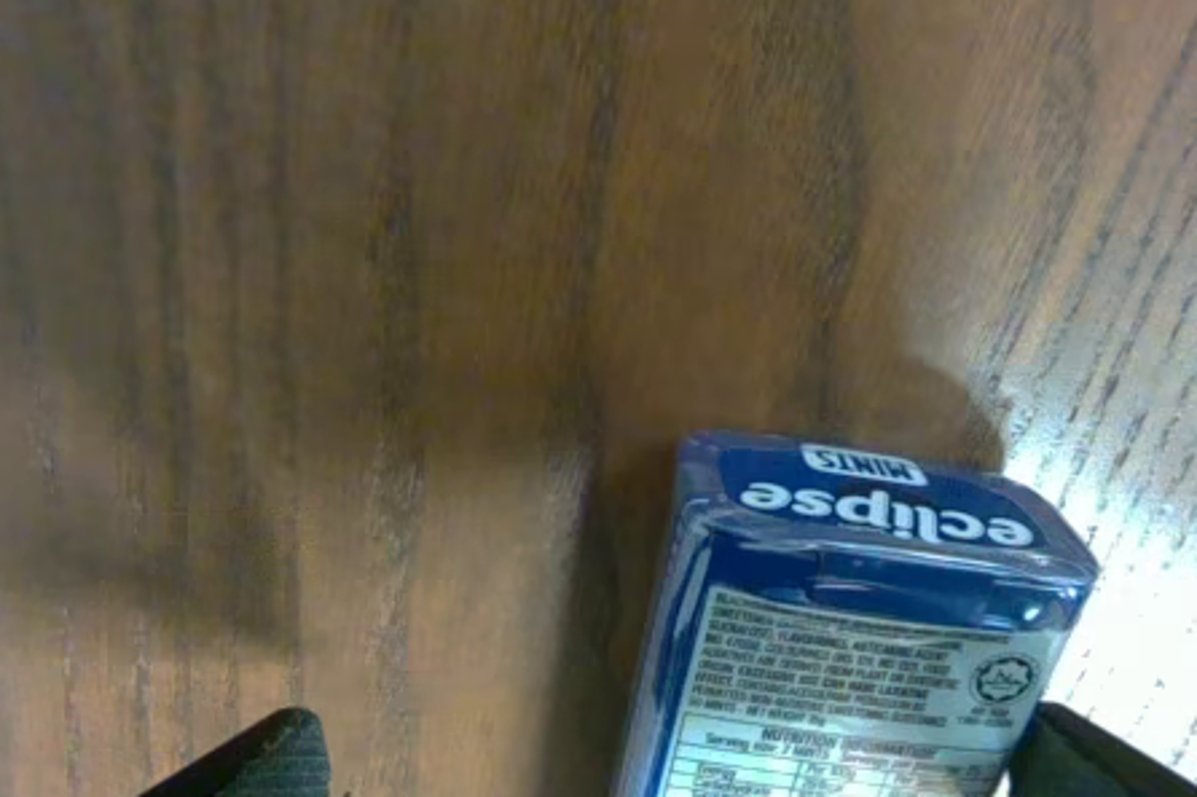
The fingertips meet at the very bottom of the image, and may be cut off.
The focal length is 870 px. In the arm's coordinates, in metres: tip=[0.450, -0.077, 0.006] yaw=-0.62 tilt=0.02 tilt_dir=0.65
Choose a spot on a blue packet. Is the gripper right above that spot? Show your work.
Blue packet: pixel (876, 578)
Spot straight below the gripper: (656, 777)
Error right in the picture ≈ 0.019 m
Error up in the picture ≈ 0.030 m
Picture right, in the arm's axes = (cos(yaw), sin(yaw)) = (cos(-0.62), sin(-0.62)) = (0.814, -0.581)
Picture up, in the arm's axes = (-sin(yaw), cos(yaw)) = (0.581, 0.814)
Move = error right × picture right + error up × picture up = 0.019 × (0.814, -0.581) + 0.030 × (0.581, 0.814) = (0.033, 0.013) m
New position = tip + move = (0.450, -0.077) + (0.033, 0.013) = (0.483, -0.064) m
Length of the move = √(0.033² + 0.013²) = 0.035 m
Lined up (within 0.02 m)? 0.035 ≥ 0.02, so no
